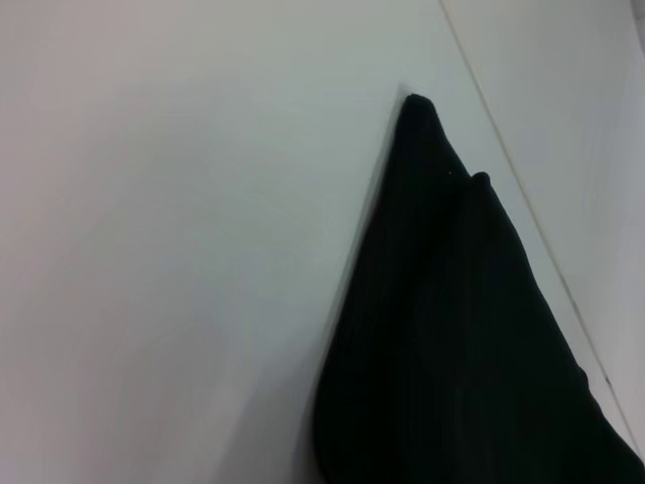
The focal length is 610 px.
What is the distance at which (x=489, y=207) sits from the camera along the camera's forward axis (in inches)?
11.90

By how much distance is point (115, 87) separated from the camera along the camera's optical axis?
0.146 meters

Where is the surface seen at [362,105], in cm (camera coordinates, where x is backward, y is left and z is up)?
(-23.8, -1.8, 5.5)

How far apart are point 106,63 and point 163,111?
1.8 centimetres

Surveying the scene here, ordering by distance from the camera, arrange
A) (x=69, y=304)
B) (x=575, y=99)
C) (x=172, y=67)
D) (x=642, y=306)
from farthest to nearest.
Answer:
(x=642, y=306) > (x=575, y=99) > (x=172, y=67) > (x=69, y=304)

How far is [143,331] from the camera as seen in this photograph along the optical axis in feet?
0.479

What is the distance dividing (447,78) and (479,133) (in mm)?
42

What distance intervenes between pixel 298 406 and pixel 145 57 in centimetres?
11.0

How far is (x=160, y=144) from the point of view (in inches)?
6.13

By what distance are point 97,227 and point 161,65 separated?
0.156 ft

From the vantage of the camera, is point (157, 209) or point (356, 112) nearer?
point (157, 209)

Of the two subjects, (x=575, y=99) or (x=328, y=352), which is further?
(x=575, y=99)

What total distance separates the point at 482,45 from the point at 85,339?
0.291 meters

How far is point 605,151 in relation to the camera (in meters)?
0.591

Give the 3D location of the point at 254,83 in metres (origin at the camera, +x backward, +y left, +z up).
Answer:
(-0.188, 0.019, 0.050)

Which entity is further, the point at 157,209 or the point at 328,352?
the point at 328,352

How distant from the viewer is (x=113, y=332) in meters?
0.139

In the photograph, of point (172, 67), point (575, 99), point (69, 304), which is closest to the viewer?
point (69, 304)

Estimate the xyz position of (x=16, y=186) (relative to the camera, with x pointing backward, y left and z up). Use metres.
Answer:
(-0.125, 0.060, 0.012)

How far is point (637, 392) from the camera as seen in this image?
617mm

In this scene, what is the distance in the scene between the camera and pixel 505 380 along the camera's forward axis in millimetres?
300

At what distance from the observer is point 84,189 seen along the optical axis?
137 mm

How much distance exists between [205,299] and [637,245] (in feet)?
2.146
